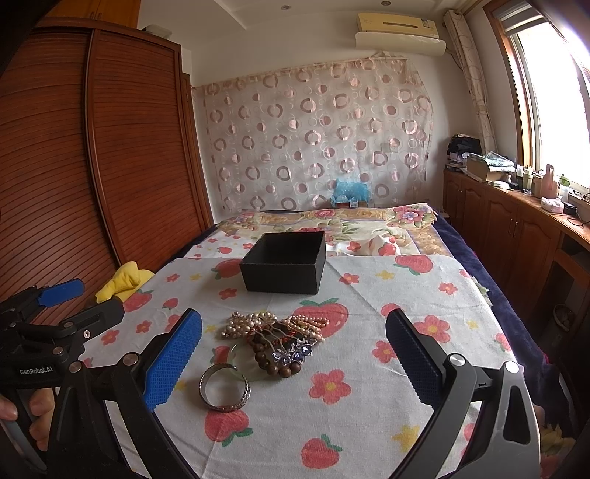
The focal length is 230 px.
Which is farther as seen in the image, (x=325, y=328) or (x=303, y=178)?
(x=303, y=178)

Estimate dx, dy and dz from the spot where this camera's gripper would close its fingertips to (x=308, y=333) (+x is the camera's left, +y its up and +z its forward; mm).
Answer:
(-16, -64, 124)

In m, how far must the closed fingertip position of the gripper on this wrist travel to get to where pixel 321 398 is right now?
0.138

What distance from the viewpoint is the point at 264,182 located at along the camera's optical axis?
7.256 ft

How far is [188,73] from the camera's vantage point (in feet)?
5.637

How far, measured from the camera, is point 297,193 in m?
2.207

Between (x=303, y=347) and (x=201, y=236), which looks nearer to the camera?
(x=303, y=347)

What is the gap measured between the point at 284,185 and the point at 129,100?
1.647 metres

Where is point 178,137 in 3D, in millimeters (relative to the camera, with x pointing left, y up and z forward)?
(708, 679, 1143)

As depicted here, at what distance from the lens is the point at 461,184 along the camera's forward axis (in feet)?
4.943

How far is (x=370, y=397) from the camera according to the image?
186 mm

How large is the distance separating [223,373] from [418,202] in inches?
88.84

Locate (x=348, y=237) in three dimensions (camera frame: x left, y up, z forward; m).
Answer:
(-0.286, 0.054, 1.162)

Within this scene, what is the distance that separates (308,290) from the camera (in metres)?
0.356

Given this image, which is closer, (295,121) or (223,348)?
(223,348)

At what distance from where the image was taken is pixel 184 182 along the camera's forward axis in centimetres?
125.4

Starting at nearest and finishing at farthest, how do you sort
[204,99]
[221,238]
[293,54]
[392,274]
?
[392,274] < [221,238] < [293,54] < [204,99]

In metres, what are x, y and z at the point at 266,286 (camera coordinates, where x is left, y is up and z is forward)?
(0.045, -0.063, 0.372)

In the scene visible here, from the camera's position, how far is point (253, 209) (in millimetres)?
2365

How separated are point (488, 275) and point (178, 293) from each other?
1074 millimetres

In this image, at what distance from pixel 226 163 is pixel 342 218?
4.755 feet

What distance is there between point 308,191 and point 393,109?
3.837 feet

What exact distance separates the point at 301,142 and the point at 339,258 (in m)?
1.832

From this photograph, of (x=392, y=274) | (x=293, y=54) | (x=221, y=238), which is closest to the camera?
(x=392, y=274)

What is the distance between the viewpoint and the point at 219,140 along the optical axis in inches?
81.66

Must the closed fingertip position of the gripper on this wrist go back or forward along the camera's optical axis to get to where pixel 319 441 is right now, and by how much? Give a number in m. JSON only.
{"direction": "forward", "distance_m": 0.021}

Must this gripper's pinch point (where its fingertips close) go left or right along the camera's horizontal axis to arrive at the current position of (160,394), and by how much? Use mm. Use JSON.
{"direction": "left", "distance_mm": 51}
